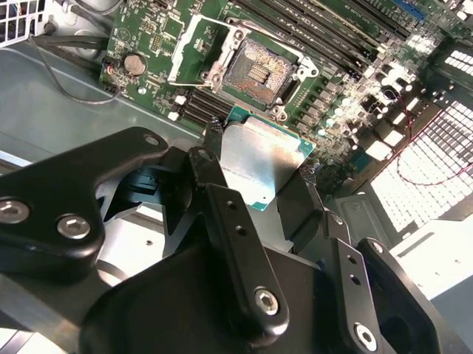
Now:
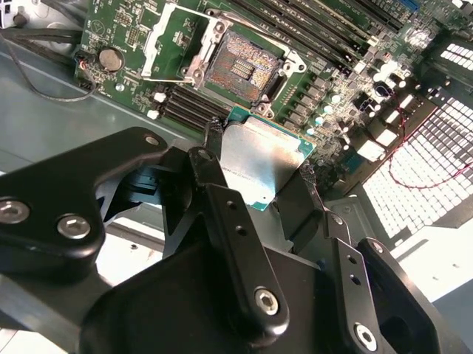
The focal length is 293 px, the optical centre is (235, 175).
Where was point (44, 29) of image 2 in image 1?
[72, 36]
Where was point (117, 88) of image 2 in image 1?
[140, 91]
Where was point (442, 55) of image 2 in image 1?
[446, 61]
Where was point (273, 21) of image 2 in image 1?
[288, 29]
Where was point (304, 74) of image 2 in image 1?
[316, 78]
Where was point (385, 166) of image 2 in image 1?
[392, 165]
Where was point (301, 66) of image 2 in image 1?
[313, 71]
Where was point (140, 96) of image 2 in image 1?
[160, 98]
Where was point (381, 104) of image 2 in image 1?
[388, 106]
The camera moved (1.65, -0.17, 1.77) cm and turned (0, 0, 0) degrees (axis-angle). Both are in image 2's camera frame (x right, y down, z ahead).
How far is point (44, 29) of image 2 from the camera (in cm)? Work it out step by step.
Same point in image 1: (72, 36)
Lens distortion: small
Corrected for the turn = (72, 36) rotated by (0, 0, 0) degrees = (72, 36)
Shift in x = 72 - 44 = 28 px
Pixels from centre = 72 - 235 = -163 px
Depth = (focal length * move right - pixels from centre * move ahead) / shift = (293 * 1.65 - (-163) * 1.77) / 28 = (483.45 - (-288.51)) / 28 = 771.96 / 28 = 27.6 cm
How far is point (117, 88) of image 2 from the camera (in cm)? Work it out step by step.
Same point in image 1: (140, 91)
Lens distortion: small
Corrected for the turn = (140, 91) rotated by (0, 0, 0) degrees = (140, 91)
Shift in x = 140 - 117 = 23 px
Pixels from centre = 140 - 235 = -95 px
Depth = (focal length * move right - pixels from centre * move ahead) / shift = (293 * 1.65 - (-95) * 1.77) / 23 = (483.45 - (-168.15)) / 23 = 651.6 / 23 = 28.3 cm
